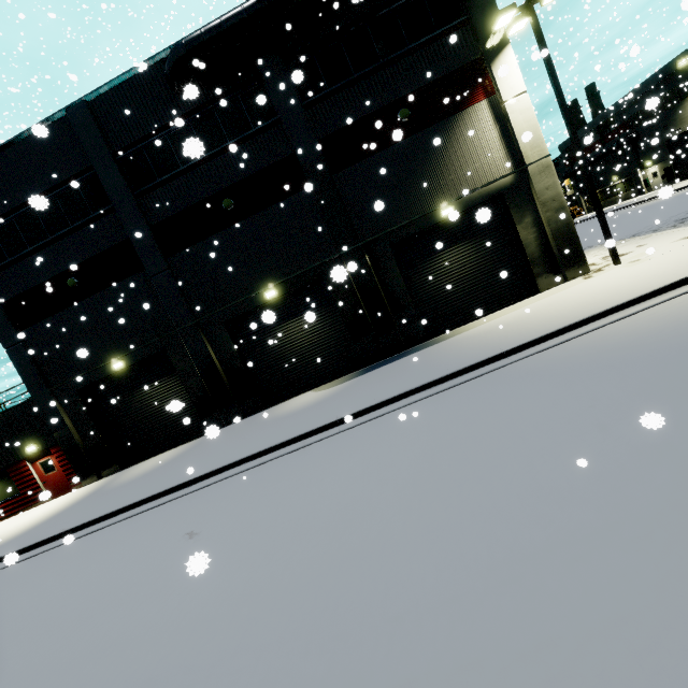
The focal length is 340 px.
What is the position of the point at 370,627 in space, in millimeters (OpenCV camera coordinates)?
(281, 3024, 3672)

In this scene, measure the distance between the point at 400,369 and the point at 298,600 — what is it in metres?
8.55

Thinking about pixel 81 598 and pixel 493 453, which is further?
pixel 81 598

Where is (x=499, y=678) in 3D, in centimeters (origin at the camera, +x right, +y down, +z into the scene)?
(125, 270, 278)

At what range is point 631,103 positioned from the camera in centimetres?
3788

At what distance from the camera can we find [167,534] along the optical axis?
8094 millimetres

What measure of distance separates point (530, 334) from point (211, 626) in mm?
9604

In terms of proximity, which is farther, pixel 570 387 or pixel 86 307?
pixel 86 307

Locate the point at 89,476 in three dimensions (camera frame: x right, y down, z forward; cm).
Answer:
(-1233, 644, 1669)

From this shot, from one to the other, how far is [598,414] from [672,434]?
1050 mm

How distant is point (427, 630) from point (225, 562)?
400 cm

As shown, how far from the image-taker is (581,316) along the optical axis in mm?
9227

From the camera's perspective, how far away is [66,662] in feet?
17.3

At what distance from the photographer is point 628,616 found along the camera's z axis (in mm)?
2801

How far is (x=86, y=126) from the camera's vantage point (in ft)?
46.7

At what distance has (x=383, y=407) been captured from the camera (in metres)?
9.75

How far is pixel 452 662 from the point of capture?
9.91 feet

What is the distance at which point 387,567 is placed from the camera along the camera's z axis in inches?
171

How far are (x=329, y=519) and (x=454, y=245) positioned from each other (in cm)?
1233

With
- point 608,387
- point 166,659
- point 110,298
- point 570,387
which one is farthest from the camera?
point 110,298

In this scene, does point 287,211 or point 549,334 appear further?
point 287,211

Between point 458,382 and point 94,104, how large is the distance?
18.1 meters

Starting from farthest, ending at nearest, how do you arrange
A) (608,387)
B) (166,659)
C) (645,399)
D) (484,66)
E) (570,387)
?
(484,66)
(570,387)
(608,387)
(645,399)
(166,659)
